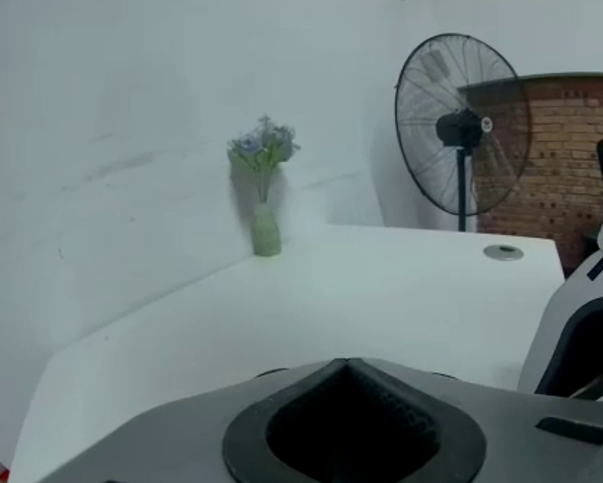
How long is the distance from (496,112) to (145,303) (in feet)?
4.667

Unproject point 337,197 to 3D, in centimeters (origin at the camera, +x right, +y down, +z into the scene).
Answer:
(11.9, -15.2, 72.1)

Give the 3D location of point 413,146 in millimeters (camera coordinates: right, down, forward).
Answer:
(391, -350, 682)

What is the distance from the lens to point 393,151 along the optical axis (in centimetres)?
90.4

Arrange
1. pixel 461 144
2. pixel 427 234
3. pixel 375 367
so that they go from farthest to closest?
pixel 461 144 → pixel 427 234 → pixel 375 367

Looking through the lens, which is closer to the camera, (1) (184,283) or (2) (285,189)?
(1) (184,283)

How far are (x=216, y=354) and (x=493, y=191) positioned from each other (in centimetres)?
120.9

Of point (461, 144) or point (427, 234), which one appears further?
point (461, 144)

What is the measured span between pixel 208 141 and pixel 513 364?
634 millimetres

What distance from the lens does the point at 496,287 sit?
199 mm

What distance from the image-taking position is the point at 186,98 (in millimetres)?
436

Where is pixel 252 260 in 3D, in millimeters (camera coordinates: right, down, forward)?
(-119, 45, 527)

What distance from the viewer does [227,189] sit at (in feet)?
1.693

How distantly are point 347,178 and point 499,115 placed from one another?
0.806 meters

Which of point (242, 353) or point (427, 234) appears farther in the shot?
point (427, 234)

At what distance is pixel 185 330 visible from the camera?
30.1 centimetres

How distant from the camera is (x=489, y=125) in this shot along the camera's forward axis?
595 mm

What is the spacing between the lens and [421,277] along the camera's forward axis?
0.904 feet

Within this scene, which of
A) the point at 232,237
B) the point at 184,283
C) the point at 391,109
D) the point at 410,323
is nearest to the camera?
the point at 410,323

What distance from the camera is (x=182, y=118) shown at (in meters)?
0.439

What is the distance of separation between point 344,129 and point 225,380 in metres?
0.787

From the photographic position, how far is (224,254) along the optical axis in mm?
522

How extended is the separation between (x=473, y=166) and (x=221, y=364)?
3.826 ft
